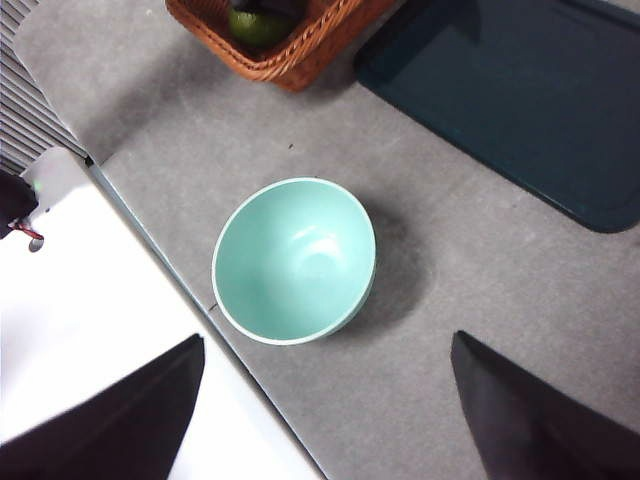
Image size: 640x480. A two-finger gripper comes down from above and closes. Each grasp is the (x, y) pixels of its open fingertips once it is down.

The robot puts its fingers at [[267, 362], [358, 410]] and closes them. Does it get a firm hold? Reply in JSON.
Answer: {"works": false, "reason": "slips"}

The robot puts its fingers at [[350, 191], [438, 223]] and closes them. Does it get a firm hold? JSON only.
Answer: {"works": false, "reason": "finger_hits_object"}

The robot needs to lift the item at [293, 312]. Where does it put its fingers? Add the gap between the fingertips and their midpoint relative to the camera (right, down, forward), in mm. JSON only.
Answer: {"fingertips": [[242, 343], [297, 276]], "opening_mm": 62, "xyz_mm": [-42, 52, 327]}

